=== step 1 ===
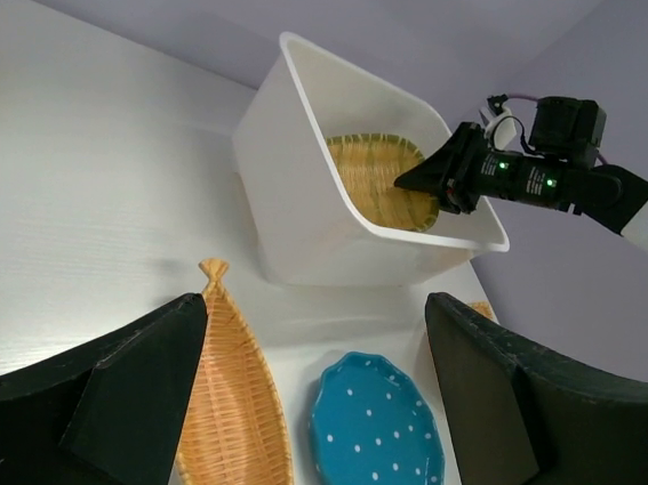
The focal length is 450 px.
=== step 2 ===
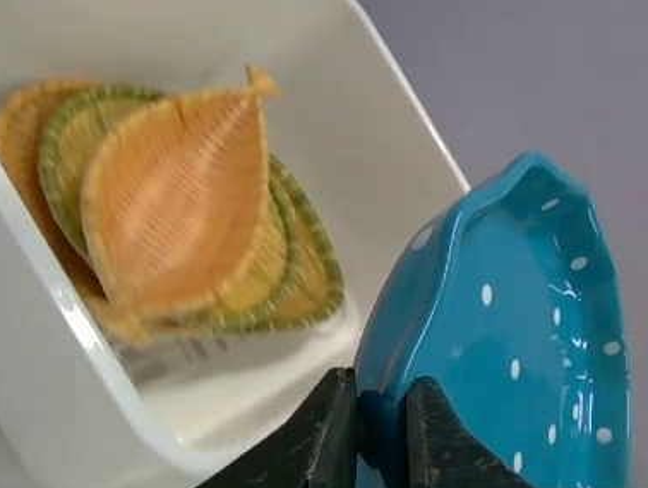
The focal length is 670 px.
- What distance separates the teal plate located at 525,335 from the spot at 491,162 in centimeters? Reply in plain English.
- The spot at 491,162 lies at a distance from the teal plate located at 525,335 of about 56.0 cm.
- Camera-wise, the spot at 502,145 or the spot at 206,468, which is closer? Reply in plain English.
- Weighing the spot at 502,145 against the spot at 206,468 for camera distance, the nearer is the spot at 206,468.
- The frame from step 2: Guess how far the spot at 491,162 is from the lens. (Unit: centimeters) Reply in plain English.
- The image puts the spot at 491,162 at a depth of 76.2 cm.
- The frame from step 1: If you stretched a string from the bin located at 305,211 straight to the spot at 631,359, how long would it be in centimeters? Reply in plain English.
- Measured point to point, the bin located at 305,211 and the spot at 631,359 are 62.4 cm apart.
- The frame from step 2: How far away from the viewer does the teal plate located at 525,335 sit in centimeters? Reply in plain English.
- In camera coordinates, the teal plate located at 525,335 has a depth of 22.9 cm.
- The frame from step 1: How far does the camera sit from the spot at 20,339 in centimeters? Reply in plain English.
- In camera coordinates, the spot at 20,339 has a depth of 32.7 cm.
